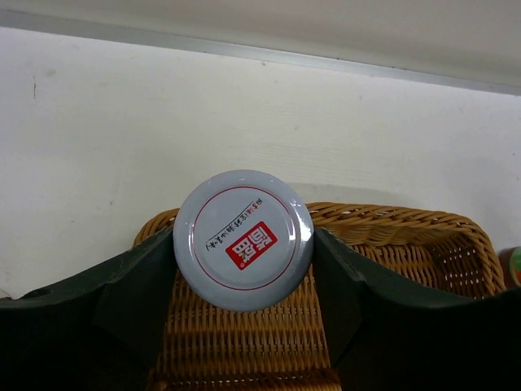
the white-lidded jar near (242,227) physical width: 6 centimetres.
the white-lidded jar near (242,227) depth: 13 centimetres.
